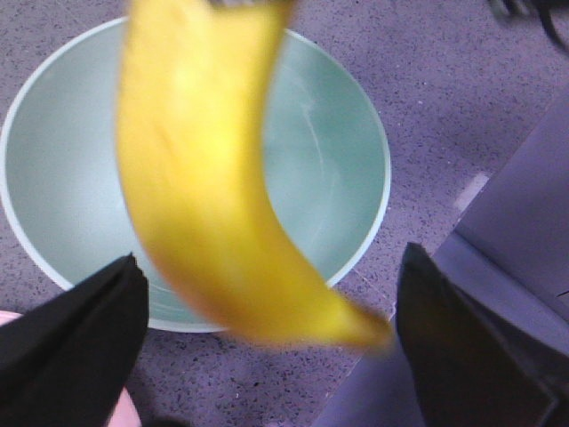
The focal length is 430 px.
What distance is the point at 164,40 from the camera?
0.098m

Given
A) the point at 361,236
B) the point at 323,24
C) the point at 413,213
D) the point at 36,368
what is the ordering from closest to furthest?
the point at 36,368
the point at 361,236
the point at 413,213
the point at 323,24

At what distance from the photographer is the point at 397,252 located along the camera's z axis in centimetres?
31.9

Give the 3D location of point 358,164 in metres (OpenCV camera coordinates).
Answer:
(0.043, -0.018, 0.257)

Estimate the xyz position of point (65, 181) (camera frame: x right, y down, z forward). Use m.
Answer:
(-0.124, -0.007, 0.247)

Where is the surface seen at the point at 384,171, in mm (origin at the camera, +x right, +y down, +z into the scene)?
(53, -12, 231)

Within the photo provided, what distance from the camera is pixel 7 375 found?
6.3 centimetres

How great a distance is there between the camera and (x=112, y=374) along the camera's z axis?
0.309 ft

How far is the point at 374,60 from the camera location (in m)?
0.416

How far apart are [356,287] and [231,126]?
222 mm

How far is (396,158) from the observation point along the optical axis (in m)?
0.361

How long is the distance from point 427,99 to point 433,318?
0.338 metres

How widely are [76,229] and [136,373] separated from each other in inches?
3.48

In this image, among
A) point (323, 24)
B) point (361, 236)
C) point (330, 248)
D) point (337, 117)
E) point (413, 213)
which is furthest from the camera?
point (323, 24)

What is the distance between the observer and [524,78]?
0.437 m

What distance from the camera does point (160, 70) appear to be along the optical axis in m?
0.098

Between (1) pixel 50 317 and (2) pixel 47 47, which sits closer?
(1) pixel 50 317

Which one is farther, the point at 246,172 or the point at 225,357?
the point at 225,357

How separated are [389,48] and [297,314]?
372mm

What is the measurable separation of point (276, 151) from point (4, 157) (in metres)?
0.166

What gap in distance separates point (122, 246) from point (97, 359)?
0.586 feet

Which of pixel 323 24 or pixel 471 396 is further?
pixel 323 24

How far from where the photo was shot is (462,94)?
0.411m
